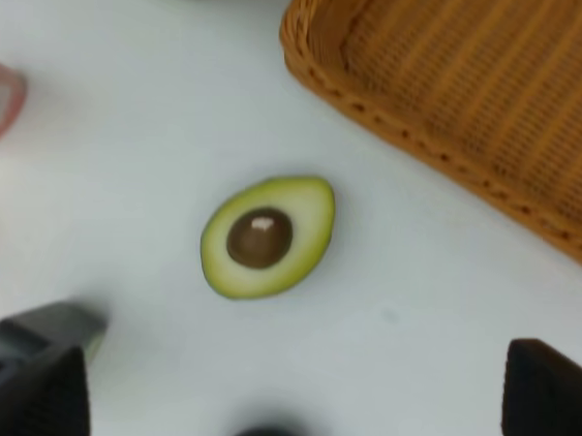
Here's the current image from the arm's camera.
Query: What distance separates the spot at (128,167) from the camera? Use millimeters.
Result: 388 mm
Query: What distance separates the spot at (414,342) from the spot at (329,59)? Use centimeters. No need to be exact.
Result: 18 cm
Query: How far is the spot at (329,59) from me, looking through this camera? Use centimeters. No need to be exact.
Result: 37 cm
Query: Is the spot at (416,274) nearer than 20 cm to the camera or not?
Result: no
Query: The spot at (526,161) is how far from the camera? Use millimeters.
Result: 398 mm
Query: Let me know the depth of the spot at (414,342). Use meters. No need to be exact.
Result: 0.40 m
